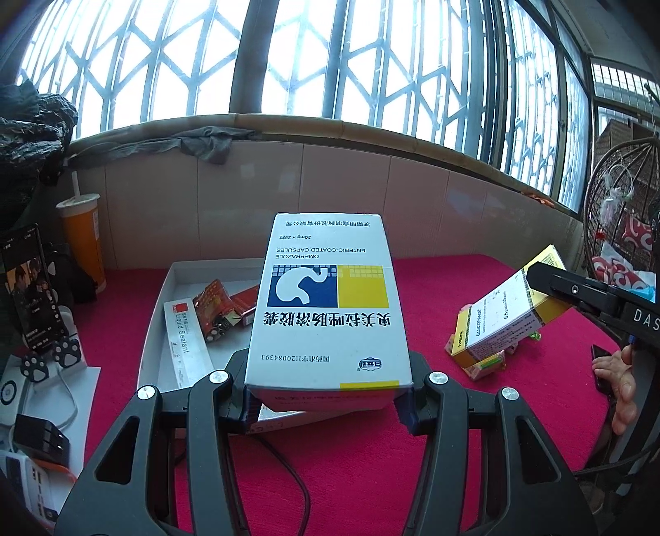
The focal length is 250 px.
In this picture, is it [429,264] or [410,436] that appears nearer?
[410,436]

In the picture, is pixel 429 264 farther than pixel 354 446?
Yes

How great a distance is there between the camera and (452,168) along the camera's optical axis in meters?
0.638

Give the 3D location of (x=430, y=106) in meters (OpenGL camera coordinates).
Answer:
(0.374, 0.593, -0.724)

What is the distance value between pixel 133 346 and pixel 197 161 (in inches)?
12.75

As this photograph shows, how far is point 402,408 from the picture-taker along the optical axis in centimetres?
7.3

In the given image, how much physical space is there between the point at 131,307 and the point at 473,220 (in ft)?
2.895

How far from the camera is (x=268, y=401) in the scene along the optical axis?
7.3 cm

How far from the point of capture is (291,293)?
8.5 centimetres

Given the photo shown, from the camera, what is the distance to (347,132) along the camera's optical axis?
484mm

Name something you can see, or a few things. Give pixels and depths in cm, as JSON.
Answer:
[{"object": "white tray", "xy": [165, 297], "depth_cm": 31.8}, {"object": "omeprazole box", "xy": [327, 300], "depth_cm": 8.3}]

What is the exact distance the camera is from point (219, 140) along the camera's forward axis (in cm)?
37.2

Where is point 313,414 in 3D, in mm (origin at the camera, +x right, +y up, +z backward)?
(-12, -129, -202)

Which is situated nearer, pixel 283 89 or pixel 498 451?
pixel 498 451

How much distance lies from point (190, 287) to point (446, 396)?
429 millimetres

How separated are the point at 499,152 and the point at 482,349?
3.080 ft

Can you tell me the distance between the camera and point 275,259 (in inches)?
3.75

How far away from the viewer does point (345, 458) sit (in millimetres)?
186
